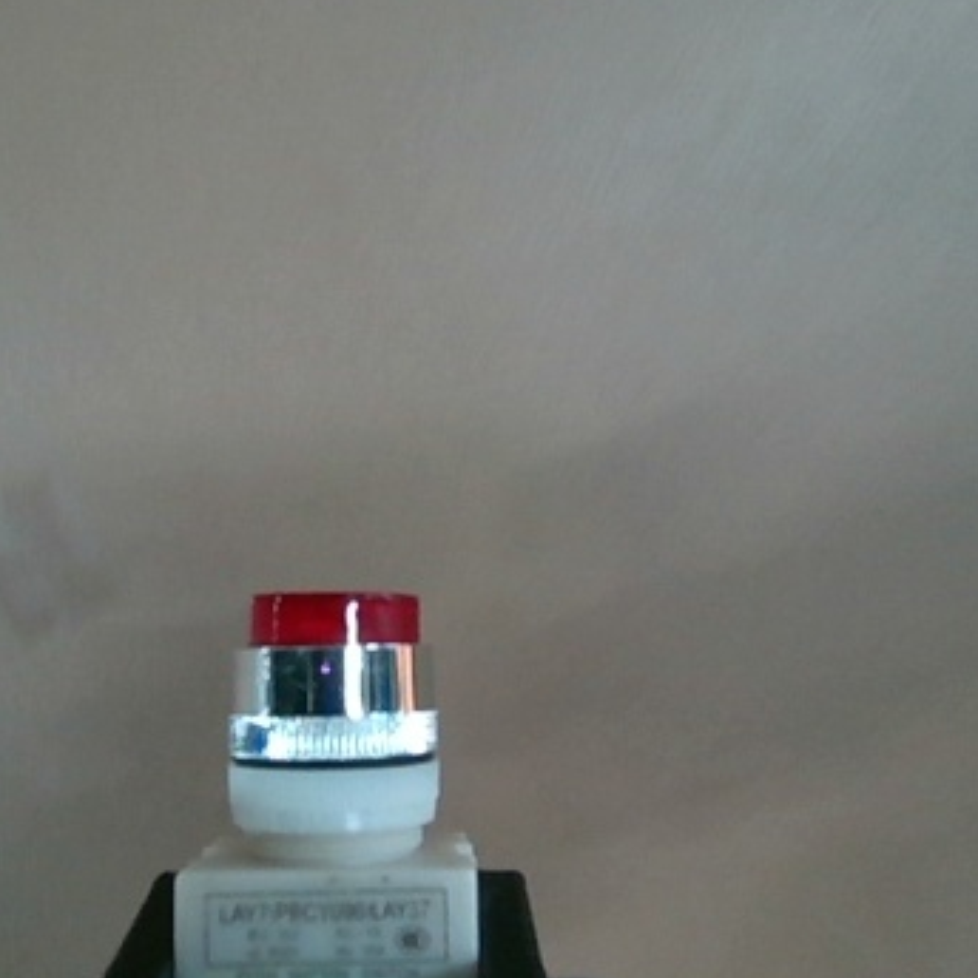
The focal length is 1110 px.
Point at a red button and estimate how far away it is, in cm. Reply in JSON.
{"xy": [282, 618], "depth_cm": 14.7}
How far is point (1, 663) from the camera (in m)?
0.233
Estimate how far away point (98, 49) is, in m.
0.213
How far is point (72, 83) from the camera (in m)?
0.214
